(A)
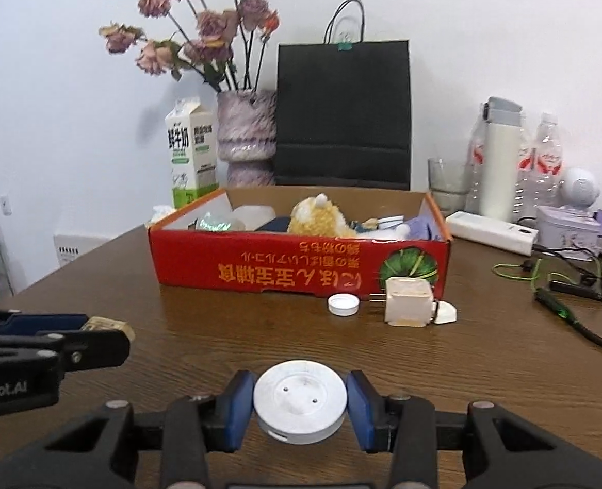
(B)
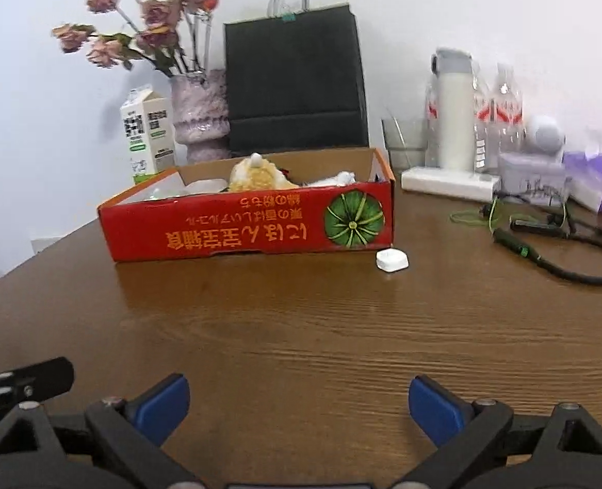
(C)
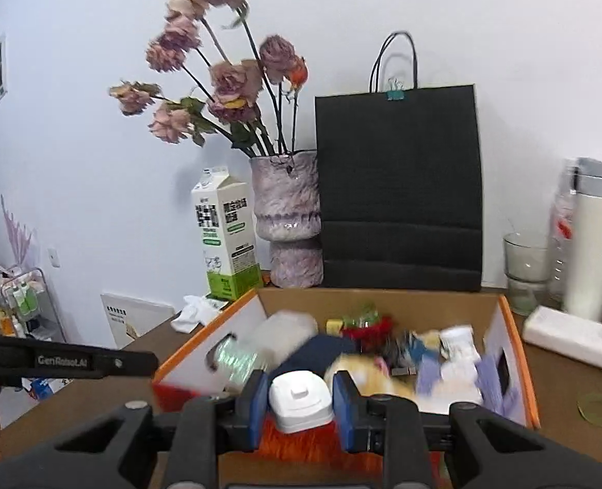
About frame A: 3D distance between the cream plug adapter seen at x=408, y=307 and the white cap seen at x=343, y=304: 0.064 meters.
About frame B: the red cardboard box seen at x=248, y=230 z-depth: 0.382 meters.
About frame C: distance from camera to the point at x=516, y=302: 0.490 meters.
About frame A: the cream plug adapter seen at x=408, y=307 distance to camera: 0.333 meters.
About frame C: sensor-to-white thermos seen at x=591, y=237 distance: 0.380 meters.
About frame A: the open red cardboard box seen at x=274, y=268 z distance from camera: 0.394 meters.
